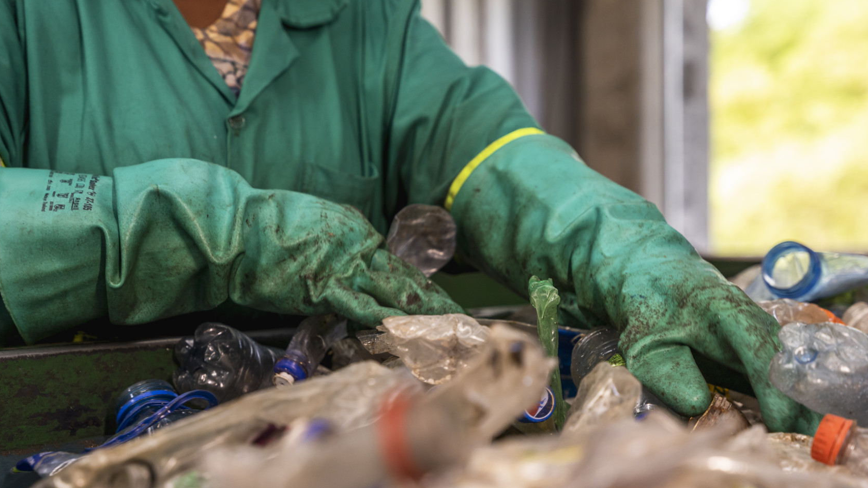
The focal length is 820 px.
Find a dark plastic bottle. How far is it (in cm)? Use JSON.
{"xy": [222, 362], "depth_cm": 63.8}
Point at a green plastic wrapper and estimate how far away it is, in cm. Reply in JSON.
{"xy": [549, 337], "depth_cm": 57.7}
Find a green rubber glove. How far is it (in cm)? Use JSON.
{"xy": [184, 250], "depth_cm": 63.9}
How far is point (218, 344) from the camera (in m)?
0.653
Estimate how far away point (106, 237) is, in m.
0.609
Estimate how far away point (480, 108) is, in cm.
86.4
